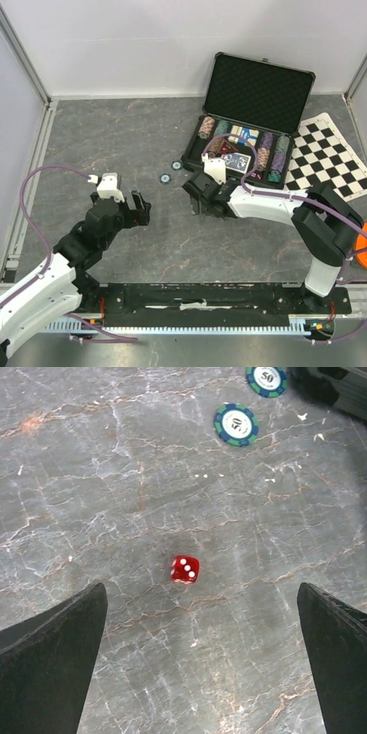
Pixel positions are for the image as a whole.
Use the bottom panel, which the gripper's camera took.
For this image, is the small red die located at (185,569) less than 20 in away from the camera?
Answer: Yep
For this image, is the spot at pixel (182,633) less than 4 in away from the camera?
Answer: Nope
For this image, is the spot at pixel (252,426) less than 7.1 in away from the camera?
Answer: Nope
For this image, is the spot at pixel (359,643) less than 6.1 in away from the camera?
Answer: Yep
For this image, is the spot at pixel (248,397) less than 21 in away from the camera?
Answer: Yep
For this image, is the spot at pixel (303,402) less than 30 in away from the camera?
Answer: Yep
